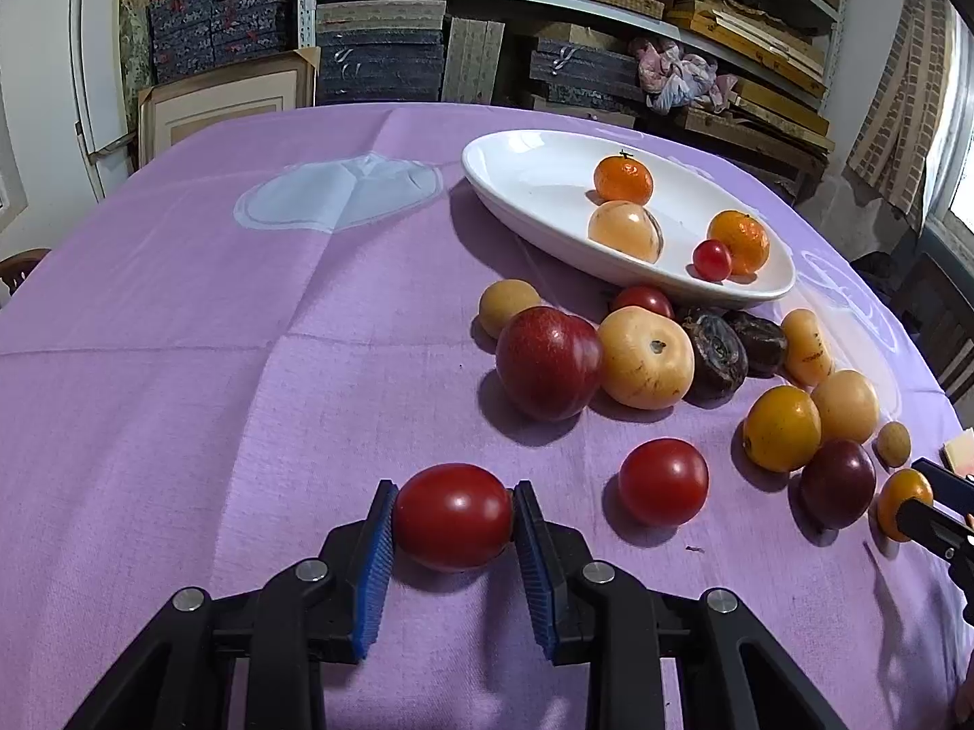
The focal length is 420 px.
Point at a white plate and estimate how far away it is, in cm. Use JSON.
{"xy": [531, 176], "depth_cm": 30.7}
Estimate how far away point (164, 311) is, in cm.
19.1
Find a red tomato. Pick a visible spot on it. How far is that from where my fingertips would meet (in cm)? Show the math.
Where the fingertips would meet: at (456, 495), depth ≈ 13.1 cm
Red tomato: at (452, 513), depth ≈ 10.1 cm
Ahead = object depth - fingertip depth = 10.1 - 13.1 = -3.0 cm
Right of the fingertips ≈ -0.1 cm
Down from the fingertips ≈ -0.3 cm
Total distance = √(ahead² + right² + down²) = √((-3.0)² + (-0.1)² + (-0.3)²) = 3.0 cm
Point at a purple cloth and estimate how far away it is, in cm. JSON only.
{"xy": [199, 391], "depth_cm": 15.7}
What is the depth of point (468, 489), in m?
0.105
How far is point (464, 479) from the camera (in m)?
0.107
